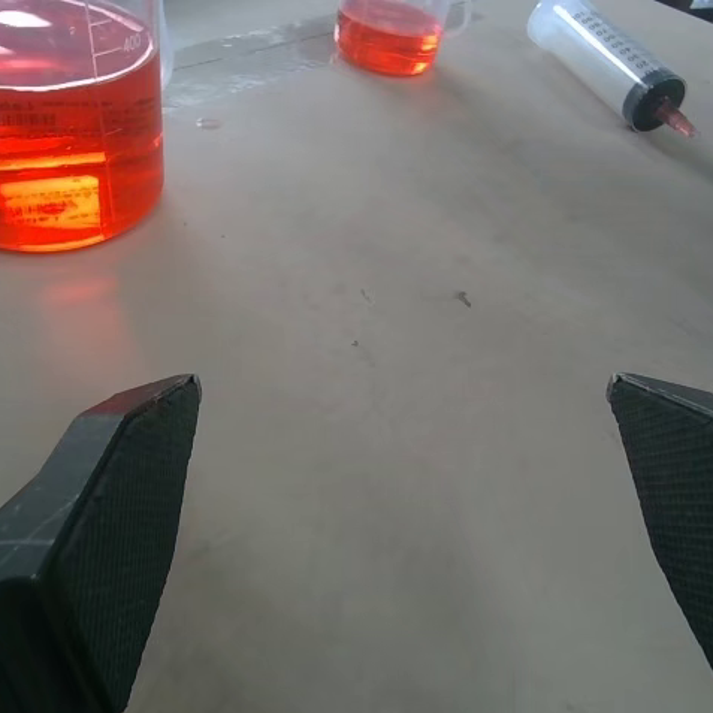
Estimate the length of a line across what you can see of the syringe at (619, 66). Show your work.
True span ≈ 3.5 cm
Endpoints: (596, 93), (638, 45)
Apparent span = √((638 - 596)² + (93 - 45)²) = 64 px
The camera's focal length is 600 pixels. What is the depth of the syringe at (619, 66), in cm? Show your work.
Depth = focal length × true span / apparent span = 600 × 3.5 / 64 = 32.8 cm
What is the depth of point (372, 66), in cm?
31.6
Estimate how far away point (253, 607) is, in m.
0.115
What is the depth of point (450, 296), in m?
0.197
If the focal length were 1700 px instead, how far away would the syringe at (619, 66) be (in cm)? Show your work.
Depth = focal length × true span / apparent span = 1700 × 3.5 / 64 = 93.0 cm
